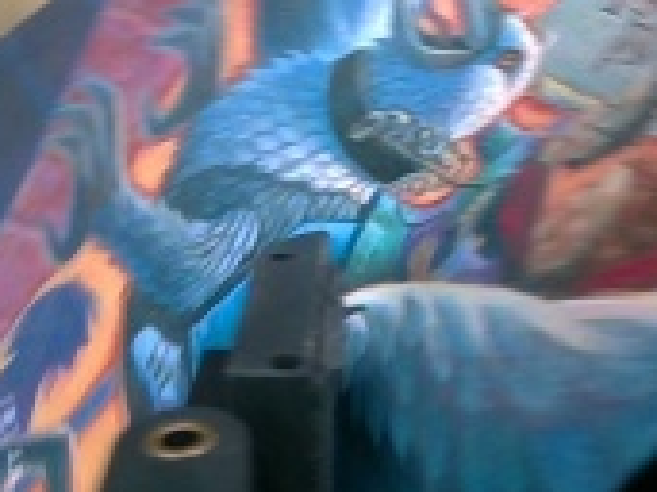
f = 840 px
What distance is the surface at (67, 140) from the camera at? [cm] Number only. 15.9
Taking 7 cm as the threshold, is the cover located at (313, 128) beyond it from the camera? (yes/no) yes
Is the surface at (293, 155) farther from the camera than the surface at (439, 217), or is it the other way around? surface at (293, 155)
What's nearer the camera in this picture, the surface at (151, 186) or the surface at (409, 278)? surface at (409, 278)
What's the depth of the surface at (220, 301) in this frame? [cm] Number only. 12.3
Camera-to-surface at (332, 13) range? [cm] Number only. 13.5
